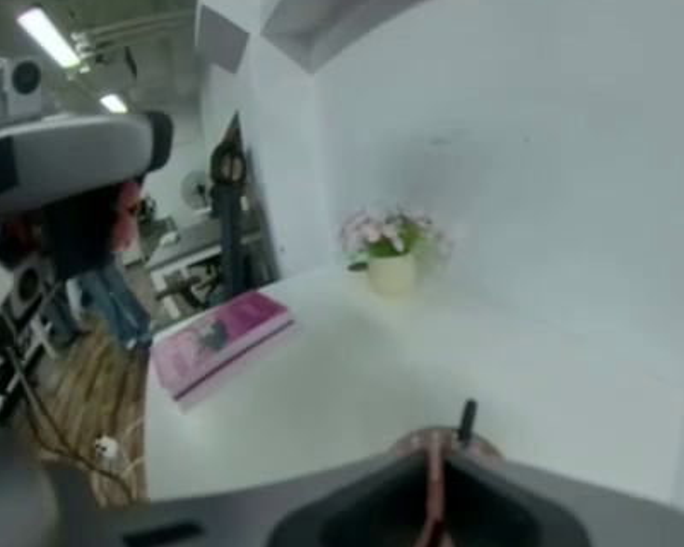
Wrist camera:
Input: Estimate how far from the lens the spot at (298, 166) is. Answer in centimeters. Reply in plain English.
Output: 90.4cm or so.
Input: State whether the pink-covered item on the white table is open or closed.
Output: Closed
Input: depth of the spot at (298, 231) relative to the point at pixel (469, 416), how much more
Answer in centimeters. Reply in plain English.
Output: I'd say 83.5cm.
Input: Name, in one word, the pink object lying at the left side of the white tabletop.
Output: Book
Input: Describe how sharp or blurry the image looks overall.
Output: Somewhat blurry and soft
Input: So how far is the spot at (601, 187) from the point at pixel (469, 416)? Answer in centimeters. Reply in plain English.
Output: Straight line: 32.5cm.
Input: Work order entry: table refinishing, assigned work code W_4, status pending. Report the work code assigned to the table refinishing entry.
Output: The work code assigned to table refinishing is W_4.
